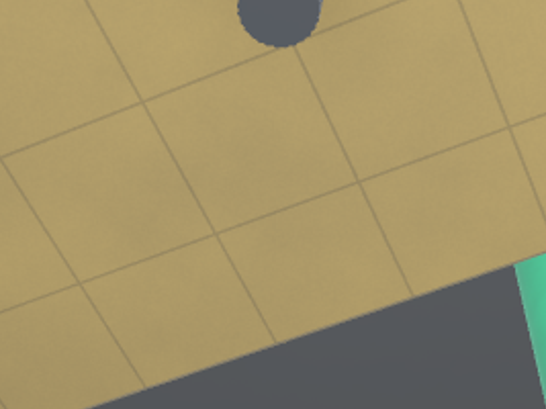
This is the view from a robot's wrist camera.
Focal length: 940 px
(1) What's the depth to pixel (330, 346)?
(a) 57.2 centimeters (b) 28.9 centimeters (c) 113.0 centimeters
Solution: (c)
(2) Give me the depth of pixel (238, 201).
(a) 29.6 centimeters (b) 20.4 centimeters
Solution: (b)
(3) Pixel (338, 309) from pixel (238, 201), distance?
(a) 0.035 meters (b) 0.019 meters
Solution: (a)
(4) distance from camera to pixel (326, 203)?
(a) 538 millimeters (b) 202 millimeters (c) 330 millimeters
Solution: (b)
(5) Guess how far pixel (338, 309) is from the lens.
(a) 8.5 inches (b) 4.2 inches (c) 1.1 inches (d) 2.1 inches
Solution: (a)
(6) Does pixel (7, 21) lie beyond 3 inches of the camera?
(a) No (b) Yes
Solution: (b)
